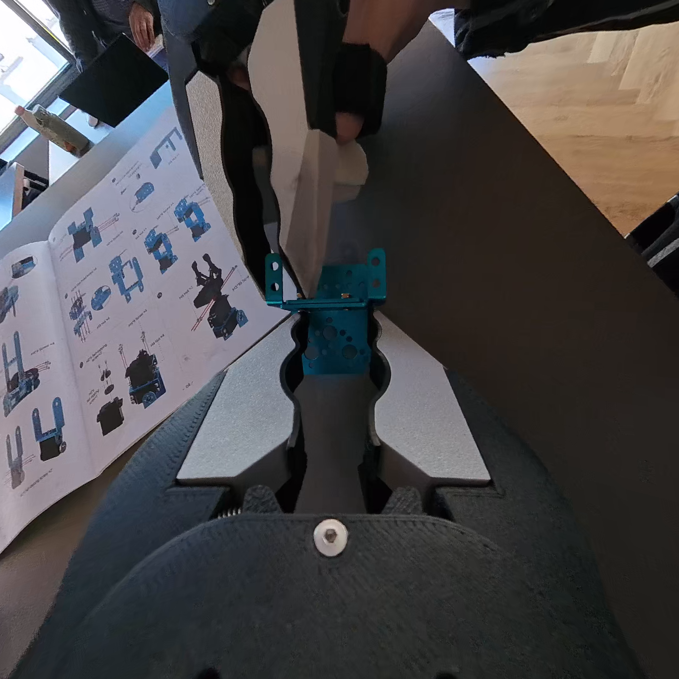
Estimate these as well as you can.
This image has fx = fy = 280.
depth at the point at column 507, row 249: 14.4 cm
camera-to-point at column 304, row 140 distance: 10.0 cm
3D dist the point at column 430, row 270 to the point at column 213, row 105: 12.5 cm
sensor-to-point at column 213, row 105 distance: 12.2 cm
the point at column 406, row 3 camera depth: 13.0 cm
